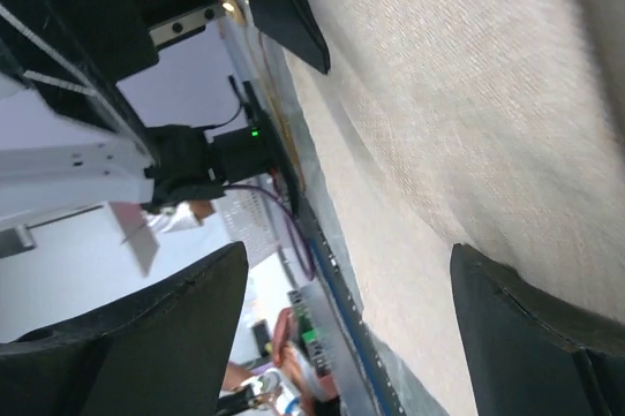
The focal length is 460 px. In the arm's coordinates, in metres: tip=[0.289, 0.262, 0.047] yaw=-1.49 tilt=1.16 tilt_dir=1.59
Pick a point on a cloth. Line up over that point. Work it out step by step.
Cloth: pixel (497, 111)
Going straight down, the gripper lands at: (441, 221)
Error right in the image ≈ 0.014 m
Error up in the image ≈ 0.057 m
Image right, in the arm's axes = (cos(yaw), sin(yaw)) = (cos(-1.49), sin(-1.49)) = (0.081, -0.997)
Image up, in the arm's axes = (-sin(yaw), cos(yaw)) = (0.997, 0.081)
Move = error right × image right + error up × image up = 0.014 × (0.081, -0.997) + 0.057 × (0.997, 0.081) = (0.058, -0.009) m
New position = tip + move = (0.289, 0.262) + (0.058, -0.009) = (0.347, 0.253) m
Distance to move = √(0.058² + (-0.009)²) = 0.059 m
Lined up before moving (within 0.02 m)? 0.059 ≥ 0.02, so no
